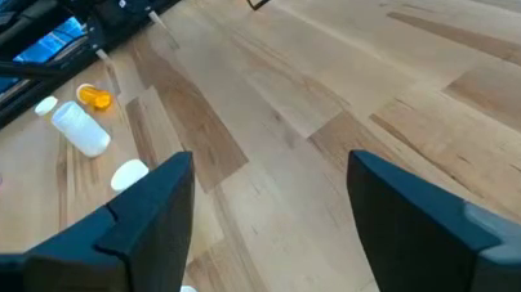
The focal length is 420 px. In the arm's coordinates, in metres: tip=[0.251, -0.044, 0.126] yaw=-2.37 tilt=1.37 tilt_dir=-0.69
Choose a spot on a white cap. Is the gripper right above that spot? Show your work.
White cap: at (47, 103)
Going straight down, the gripper lands: below the image
Error right in the image ≈ -0.304 m
Error up in the image ≈ 0.320 m
Image right, in the arm's axes = (cos(yaw), sin(yaw)) = (cos(-2.37), sin(-2.37)) = (-0.717, -0.697)
Image up, in the arm's axes = (-sin(yaw), cos(yaw)) = (0.697, -0.717)
Move = error right * image right + error up * image up = -0.304 * (-0.717, -0.697) + 0.320 * (0.697, -0.717) = (0.441, -0.018) m
Goal = tip + move = (0.251, -0.044) + (0.441, -0.018) = (0.692, -0.062) m
Length of the move = sqrt(0.441^2 + (-0.018)^2) = 0.441 m
Lined up (within 0.02 m)? 0.441 >= 0.02, so no
